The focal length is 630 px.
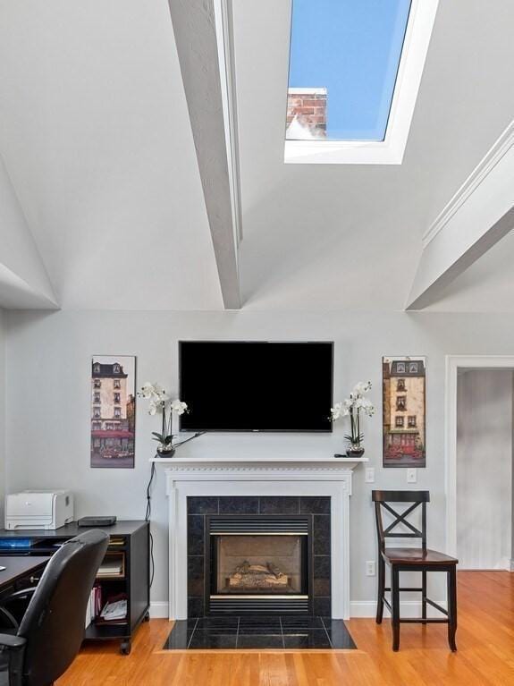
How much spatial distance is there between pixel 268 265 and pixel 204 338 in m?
0.82

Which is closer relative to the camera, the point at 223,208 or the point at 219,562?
the point at 223,208

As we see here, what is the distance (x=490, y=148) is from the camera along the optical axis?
321 centimetres

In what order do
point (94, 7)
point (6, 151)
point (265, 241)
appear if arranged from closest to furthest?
point (94, 7), point (6, 151), point (265, 241)

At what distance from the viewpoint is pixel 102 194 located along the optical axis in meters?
3.87

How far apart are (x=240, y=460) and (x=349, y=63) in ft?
8.96

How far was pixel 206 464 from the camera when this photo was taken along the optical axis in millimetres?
4672

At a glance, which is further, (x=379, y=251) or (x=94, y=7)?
(x=379, y=251)

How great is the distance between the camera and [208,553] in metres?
4.69

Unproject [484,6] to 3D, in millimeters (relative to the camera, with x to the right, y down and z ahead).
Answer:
(1019, -1503, 2816)

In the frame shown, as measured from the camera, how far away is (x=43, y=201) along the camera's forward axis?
3.89 metres

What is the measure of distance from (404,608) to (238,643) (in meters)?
1.38

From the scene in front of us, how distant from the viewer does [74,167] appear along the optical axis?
3.67m

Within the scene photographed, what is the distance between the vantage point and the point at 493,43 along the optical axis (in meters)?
2.96

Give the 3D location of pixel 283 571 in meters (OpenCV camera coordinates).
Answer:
(0.20, 1.75, 4.80)

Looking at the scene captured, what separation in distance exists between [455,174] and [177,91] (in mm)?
1665

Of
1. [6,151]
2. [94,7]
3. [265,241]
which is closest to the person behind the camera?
[94,7]

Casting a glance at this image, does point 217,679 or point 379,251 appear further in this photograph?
point 379,251

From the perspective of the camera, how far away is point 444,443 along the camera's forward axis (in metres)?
4.86

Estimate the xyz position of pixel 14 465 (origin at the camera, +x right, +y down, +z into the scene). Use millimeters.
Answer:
(-1830, 925, 4758)

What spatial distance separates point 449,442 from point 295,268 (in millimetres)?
1798

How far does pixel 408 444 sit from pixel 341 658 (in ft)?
5.39

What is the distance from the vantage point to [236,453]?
482 centimetres
